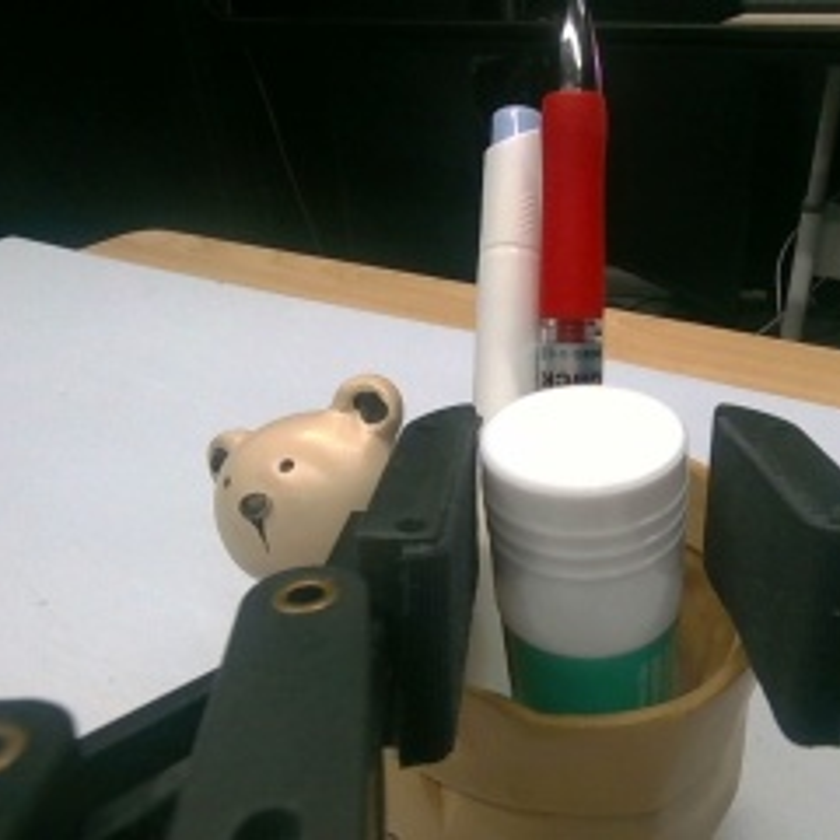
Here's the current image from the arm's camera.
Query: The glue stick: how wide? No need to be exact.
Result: 20 mm.
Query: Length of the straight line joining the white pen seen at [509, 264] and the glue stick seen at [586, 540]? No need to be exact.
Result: 68 mm.
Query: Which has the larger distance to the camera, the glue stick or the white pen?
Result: The white pen.
